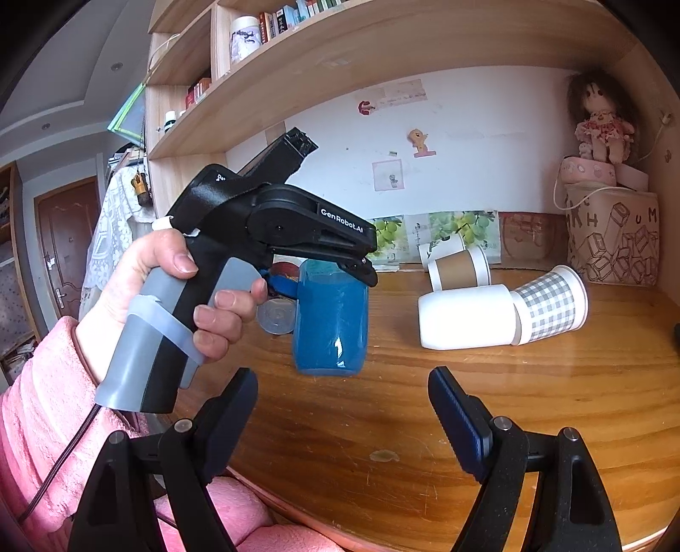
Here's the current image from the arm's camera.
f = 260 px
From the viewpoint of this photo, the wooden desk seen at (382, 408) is 189 mm away.
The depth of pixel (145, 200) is 548 mm.
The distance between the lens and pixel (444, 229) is 531 mm.
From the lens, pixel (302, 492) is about 128 mm away.
